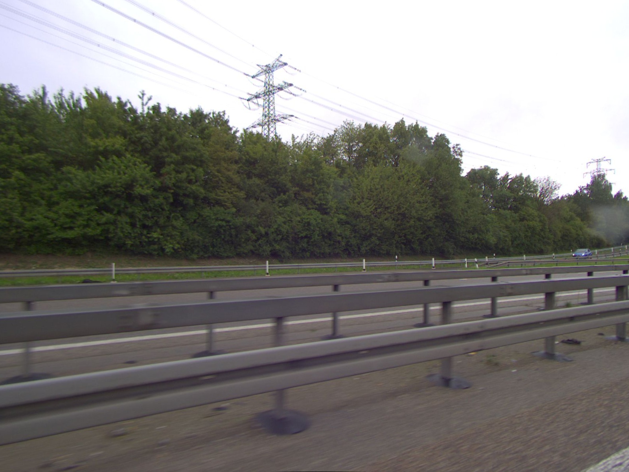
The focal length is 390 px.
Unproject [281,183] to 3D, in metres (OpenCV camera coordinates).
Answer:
(-3.14, -4.81, 37.41)

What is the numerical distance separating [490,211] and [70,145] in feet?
194

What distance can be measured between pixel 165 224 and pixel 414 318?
83.0ft

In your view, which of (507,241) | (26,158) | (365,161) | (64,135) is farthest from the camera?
(507,241)

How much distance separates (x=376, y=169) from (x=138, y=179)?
82.0 ft

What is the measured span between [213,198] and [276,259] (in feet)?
24.3

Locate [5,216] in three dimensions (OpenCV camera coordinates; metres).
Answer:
(-18.51, -1.12, 23.55)

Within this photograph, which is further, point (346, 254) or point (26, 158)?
point (346, 254)

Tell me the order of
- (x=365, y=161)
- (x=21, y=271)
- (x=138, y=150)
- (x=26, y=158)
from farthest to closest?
(x=365, y=161) > (x=138, y=150) > (x=26, y=158) > (x=21, y=271)

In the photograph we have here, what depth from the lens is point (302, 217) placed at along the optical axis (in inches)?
1428

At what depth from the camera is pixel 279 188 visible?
1509 inches

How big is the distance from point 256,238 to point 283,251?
2.66 meters

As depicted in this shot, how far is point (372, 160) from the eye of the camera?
52411 mm

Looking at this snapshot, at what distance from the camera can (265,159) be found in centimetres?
3911

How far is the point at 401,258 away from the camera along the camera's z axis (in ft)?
149

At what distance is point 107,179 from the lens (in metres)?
25.2

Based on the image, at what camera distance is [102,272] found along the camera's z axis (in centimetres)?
2536

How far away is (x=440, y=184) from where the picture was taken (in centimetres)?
4688

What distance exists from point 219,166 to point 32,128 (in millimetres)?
12771

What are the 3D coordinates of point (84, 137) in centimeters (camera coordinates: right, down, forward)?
(-1510, -621, 2574)

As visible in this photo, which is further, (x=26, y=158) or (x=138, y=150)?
(x=138, y=150)

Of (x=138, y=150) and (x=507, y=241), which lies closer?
(x=138, y=150)

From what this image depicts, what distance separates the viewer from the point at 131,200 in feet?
91.8
